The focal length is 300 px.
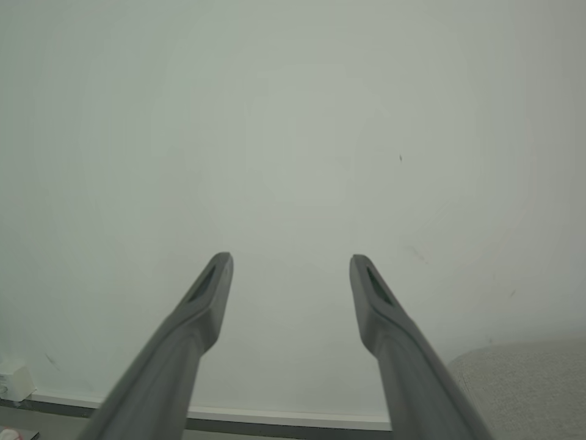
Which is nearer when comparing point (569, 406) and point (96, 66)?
point (569, 406)

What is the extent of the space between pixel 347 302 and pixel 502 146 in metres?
0.35

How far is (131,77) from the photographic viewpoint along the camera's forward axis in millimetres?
533

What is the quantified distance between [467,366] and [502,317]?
0.601 ft

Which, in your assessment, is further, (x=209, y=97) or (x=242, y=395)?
(x=242, y=395)

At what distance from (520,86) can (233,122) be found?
0.44 metres

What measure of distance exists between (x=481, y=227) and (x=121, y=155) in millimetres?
649

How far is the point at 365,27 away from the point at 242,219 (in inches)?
14.05

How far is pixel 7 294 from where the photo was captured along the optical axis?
0.71 m

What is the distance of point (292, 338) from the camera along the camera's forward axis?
589mm

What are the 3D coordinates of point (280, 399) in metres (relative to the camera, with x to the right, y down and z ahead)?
(-0.028, 0.399, 0.630)

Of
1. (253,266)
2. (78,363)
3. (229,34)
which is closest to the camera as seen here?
(229,34)

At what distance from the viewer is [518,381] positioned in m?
0.32

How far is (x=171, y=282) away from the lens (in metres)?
0.61

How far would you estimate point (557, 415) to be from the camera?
264 millimetres

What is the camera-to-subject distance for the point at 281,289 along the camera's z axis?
0.57m

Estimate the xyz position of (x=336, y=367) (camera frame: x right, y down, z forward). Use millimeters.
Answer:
(89, 301, 585)

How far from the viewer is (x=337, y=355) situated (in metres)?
0.58

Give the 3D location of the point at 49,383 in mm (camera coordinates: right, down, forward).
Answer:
(-666, 443, 760)

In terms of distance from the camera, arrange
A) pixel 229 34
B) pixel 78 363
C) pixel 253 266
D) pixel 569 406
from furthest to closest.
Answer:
pixel 78 363 → pixel 253 266 → pixel 229 34 → pixel 569 406

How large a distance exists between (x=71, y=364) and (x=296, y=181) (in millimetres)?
752

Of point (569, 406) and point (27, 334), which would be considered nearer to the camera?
point (569, 406)

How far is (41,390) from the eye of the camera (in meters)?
0.77
